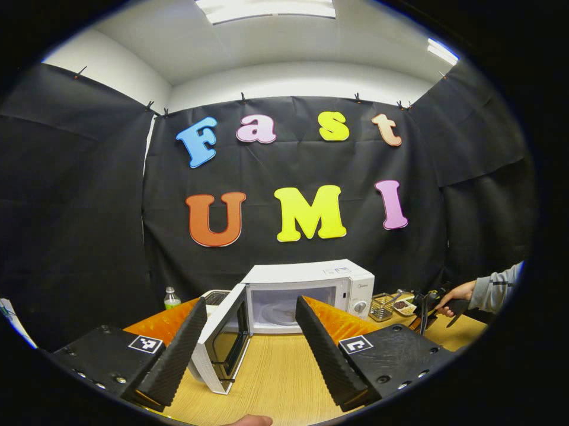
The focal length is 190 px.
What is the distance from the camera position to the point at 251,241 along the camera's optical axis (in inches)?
32.64

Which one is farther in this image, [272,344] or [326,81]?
[326,81]

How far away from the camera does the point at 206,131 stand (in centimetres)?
90.9

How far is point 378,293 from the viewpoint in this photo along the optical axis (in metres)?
0.820

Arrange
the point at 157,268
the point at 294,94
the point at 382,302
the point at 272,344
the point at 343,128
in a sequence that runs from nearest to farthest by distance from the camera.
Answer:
1. the point at 272,344
2. the point at 382,302
3. the point at 157,268
4. the point at 343,128
5. the point at 294,94

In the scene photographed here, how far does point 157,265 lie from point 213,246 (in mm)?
350

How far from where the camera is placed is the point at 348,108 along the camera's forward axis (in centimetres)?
98.6

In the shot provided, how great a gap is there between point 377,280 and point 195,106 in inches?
63.57

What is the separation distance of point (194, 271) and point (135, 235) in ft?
1.220

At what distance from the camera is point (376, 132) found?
942 mm

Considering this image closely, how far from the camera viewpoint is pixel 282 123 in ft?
3.117

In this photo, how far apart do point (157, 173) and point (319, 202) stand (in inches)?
34.27

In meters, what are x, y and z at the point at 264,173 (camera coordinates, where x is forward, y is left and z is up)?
(0.890, 0.092, 0.216)

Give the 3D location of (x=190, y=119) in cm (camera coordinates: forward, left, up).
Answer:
(91.7, 54.6, 66.0)

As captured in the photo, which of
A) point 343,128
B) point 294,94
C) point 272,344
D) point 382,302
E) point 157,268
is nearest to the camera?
point 272,344

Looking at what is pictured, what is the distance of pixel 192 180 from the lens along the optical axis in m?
0.861

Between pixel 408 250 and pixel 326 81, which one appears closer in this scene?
pixel 408 250

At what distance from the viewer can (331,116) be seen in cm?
96.7

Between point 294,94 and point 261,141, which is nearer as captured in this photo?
point 261,141

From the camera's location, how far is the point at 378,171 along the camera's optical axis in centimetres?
90.0

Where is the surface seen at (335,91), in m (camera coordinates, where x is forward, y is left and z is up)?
(1.185, -0.456, 1.094)

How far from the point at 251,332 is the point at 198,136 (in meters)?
1.085

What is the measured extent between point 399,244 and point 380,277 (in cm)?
21.3
